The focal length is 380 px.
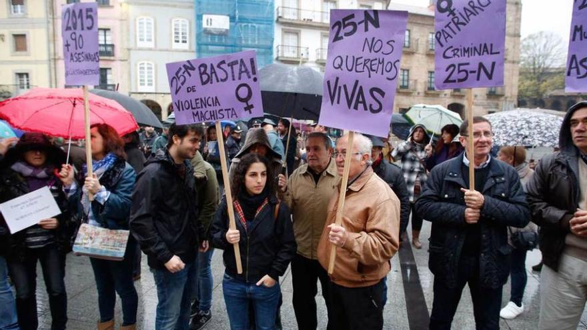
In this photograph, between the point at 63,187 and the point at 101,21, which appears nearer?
the point at 63,187

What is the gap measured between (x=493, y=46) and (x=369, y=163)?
1.06 metres

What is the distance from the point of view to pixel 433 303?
2893 millimetres

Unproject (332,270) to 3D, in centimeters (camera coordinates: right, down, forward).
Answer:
(25, 67, 244)

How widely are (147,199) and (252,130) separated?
116cm

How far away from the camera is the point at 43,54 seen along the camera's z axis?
26156mm

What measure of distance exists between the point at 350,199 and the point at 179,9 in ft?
94.3

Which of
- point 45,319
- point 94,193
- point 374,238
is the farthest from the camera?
point 45,319

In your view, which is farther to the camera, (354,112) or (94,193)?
(94,193)

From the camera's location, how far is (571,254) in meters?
2.43

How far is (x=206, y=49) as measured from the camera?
26.8 meters

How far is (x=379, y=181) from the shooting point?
2.56m

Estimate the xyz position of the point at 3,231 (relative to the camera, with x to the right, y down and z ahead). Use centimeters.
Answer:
(-215, 49, 282)

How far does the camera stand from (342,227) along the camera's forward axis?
237 centimetres

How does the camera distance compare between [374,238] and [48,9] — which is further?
[48,9]

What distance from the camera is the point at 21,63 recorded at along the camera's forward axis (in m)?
26.2

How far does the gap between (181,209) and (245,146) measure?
81 cm

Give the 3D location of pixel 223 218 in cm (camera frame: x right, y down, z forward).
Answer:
(-50, 38, 273)

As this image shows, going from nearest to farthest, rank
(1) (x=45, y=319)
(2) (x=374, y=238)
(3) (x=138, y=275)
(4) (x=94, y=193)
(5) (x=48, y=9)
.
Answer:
(2) (x=374, y=238) → (4) (x=94, y=193) → (1) (x=45, y=319) → (3) (x=138, y=275) → (5) (x=48, y=9)

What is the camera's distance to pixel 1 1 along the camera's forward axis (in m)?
25.8

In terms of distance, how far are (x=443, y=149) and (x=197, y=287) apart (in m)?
3.91

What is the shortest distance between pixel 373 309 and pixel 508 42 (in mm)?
36752

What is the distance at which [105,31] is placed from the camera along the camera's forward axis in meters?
26.8
